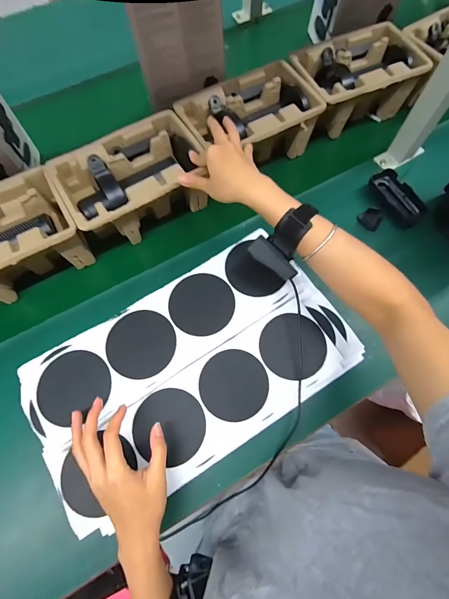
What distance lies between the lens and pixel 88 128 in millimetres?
731

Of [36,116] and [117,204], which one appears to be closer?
[117,204]

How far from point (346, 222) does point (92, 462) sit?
54.4cm

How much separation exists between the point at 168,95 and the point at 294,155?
0.262 meters

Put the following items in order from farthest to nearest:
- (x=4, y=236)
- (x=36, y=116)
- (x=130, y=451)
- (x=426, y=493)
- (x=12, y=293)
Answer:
(x=36, y=116)
(x=12, y=293)
(x=4, y=236)
(x=130, y=451)
(x=426, y=493)

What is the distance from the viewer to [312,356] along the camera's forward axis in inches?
17.15

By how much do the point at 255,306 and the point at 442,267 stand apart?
0.346m

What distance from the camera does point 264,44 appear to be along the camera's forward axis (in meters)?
0.811

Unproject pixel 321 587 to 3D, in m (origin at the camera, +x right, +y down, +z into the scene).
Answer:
(0.064, 0.191, 0.205)

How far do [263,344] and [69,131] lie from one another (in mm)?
668

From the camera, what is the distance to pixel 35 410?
0.395 meters

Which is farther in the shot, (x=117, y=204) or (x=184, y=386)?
(x=117, y=204)

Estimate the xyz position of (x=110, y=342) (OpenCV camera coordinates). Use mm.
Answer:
(-158, 59, 425)

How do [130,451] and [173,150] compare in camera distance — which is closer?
[130,451]

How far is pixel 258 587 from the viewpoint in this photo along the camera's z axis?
0.240 meters

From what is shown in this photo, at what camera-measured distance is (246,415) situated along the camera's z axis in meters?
0.409

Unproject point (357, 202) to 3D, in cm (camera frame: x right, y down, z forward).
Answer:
(24.6, -17.9, 56.9)

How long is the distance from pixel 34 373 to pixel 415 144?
71.9cm

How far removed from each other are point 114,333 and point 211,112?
16.12 inches

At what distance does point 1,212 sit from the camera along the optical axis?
0.485m

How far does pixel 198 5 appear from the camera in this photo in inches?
18.44

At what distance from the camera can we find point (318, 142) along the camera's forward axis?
64.1 centimetres

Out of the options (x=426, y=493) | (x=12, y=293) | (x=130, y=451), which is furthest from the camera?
(x=12, y=293)
